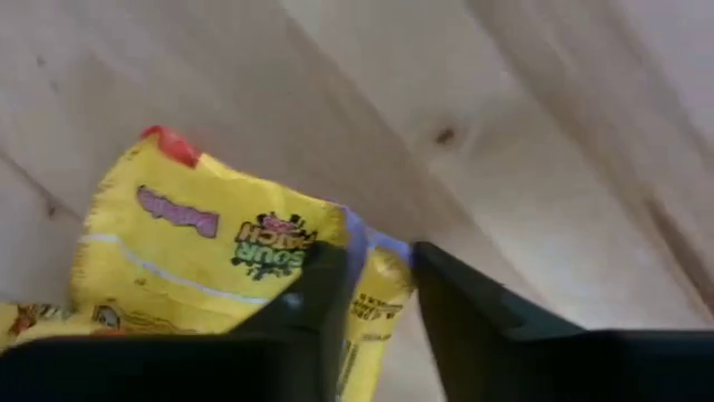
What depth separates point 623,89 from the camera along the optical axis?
0.296 ft

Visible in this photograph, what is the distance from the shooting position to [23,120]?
3.96 inches

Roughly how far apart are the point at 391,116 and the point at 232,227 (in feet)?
0.161

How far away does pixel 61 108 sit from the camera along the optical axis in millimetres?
99

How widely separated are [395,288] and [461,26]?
6.9cm

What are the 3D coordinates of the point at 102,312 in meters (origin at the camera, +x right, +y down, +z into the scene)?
(-0.065, 0.029, 0.092)

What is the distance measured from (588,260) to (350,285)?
0.239 feet

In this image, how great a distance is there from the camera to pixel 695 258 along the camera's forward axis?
0.349ft

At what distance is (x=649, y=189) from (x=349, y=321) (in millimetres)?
90

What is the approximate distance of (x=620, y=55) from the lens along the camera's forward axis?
0.087 meters

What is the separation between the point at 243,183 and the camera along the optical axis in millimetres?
88

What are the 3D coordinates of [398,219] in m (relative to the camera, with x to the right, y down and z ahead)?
(0.013, 0.006, 0.106)

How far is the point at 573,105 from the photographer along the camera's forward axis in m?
0.092

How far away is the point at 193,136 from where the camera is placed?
10.0cm

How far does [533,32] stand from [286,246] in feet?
0.260

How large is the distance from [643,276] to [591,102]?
0.191 feet

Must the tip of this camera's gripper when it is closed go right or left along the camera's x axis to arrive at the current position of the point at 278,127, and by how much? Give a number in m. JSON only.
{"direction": "left", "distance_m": 0.031}

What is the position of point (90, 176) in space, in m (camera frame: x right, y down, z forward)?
(-0.078, -0.006, 0.106)

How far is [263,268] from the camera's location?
0.091 metres

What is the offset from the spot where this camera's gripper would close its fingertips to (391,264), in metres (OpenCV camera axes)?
(-0.001, -0.001, -0.010)

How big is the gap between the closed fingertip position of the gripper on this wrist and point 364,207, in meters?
0.018

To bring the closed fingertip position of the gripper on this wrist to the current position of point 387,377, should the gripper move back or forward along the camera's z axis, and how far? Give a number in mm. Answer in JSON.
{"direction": "forward", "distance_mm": 21}
